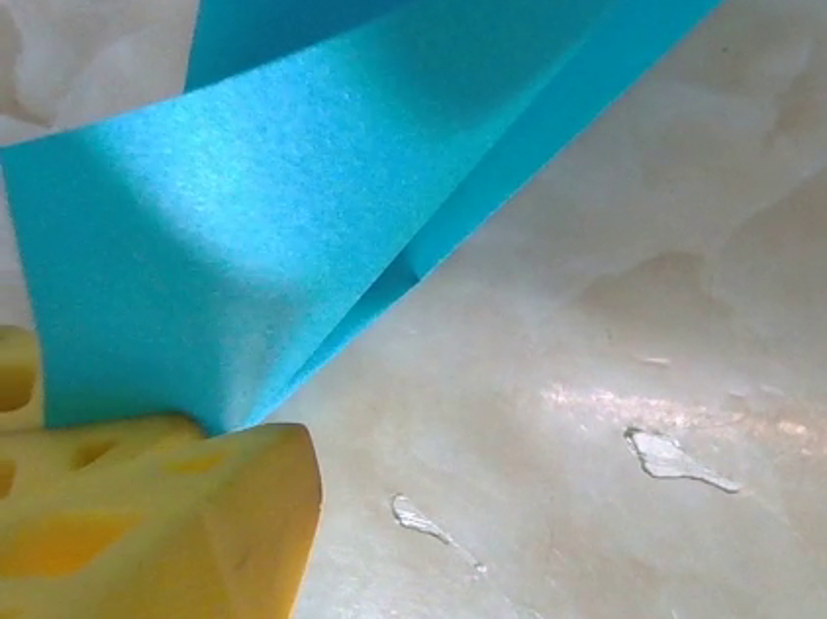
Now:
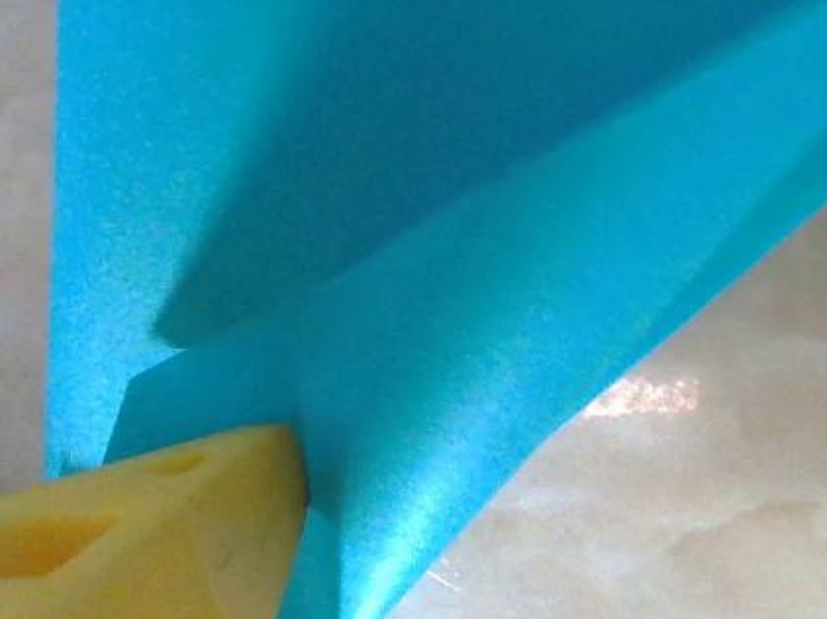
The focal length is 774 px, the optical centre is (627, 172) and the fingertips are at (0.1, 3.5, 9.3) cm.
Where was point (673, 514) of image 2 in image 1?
[585, 257]
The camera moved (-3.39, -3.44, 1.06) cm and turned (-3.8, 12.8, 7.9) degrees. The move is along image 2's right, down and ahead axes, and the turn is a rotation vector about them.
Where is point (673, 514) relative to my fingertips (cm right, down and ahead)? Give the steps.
Match in image 1: (585, 257)
Lens distortion: small
Corrected for the turn = (585, 257) rotated by (3.8, -12.8, -7.9) degrees = (417, 225)
Shift in y = 225 - 514 = -289 px
Pixels from centre = 225 - 172 = 53 px
Depth = (focal length · move down - pixels from centre · move ahead) / shift = (774 · (-3.44) - 53 · 1.06) / (-289) = (-2662.56 - 56.18) / (-289) = -2718.74 / (-289) = 9.4 cm
Right of the camera = (x - centre x) · depth / focal length = (673 - 627) · 9.4 / 774 = 0.6 cm
Down from the camera = (y - centre y) · depth / focal length = (514 - 172) · 9.4 / 774 = 4.2 cm
From the fingertips = (right, down, depth) - fingertips = (0.6, 4.2, 9.4) - (0.1, 3.5, 9.3) = (0.5, 0.7, 0.1) cm
Is that point where the fingertips would close? yes
